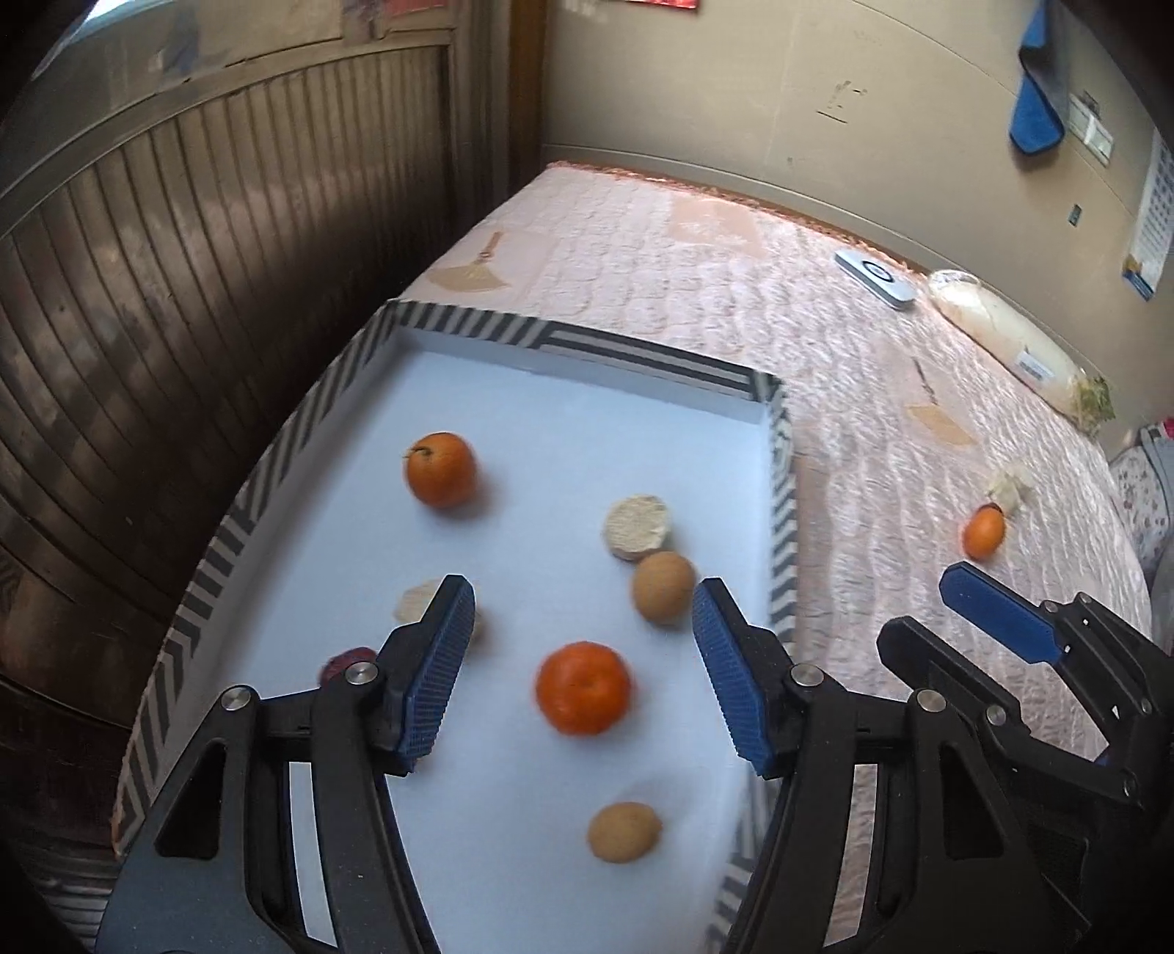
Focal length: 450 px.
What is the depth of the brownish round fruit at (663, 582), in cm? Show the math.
Physical span ~ 2.7 cm
Endpoints: (653, 622), (671, 552)
Apparent span = sqrt((671 - 653)**2 + (622 - 552)**2) = 72 px
Distance = focal length * physical span / apparent span = 450 * 2.7 / 72 = 16.9 cm
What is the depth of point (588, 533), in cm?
19.7
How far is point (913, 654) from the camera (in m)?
0.099
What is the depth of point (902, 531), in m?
0.212
